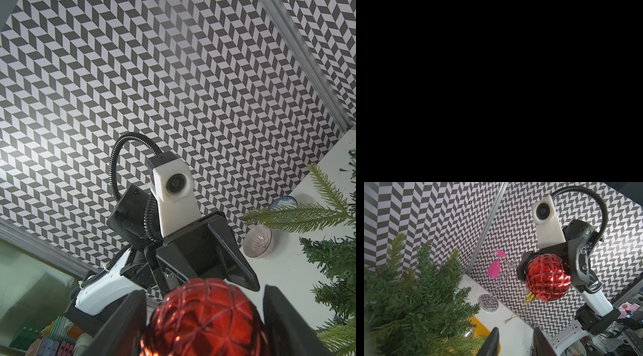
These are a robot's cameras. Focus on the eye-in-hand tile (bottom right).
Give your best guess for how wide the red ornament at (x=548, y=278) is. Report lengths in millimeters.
Just about 46 mm.
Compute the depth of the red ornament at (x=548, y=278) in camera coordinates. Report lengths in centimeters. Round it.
Somewhere near 11 cm.
